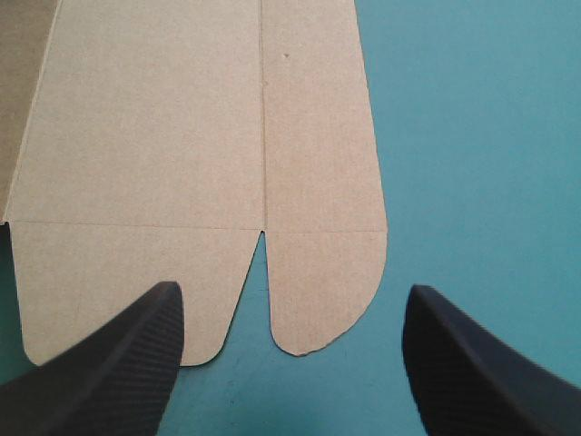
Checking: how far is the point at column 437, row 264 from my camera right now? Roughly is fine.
351 mm
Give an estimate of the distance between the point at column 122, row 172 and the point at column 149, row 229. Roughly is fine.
56 mm
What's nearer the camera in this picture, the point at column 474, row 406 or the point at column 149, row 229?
the point at column 474, row 406
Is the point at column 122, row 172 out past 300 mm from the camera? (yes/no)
yes
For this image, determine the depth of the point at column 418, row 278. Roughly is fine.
345 mm
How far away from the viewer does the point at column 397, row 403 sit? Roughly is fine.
306 mm
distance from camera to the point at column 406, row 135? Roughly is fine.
402 mm
